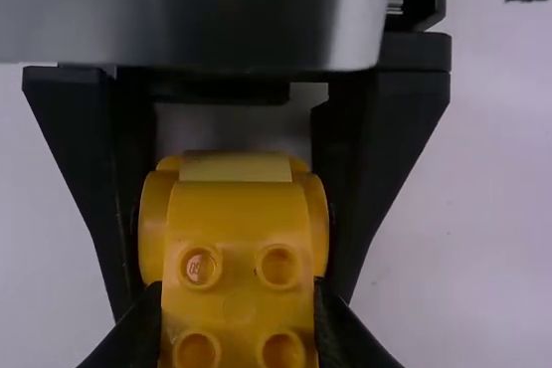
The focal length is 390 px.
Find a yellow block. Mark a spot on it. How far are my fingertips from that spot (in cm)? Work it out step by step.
Where the fingertips would meet: pixel (237, 302), depth: about 9.5 cm
Yellow block: pixel (237, 249), depth: about 8.3 cm
Forward = object depth - fingertip depth = 8.3 - 9.5 = -1.2 cm
Right of the fingertips: about 0.0 cm
Down from the fingertips: about -1.6 cm
Distance = sqrt(forward^2 + right^2 + down^2) = sqrt((-1.2)^2 + 0.0^2 + (-1.6)^2) = 2.0 cm
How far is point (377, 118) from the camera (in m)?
0.09
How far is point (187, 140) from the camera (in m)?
0.15
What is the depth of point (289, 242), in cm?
8.4
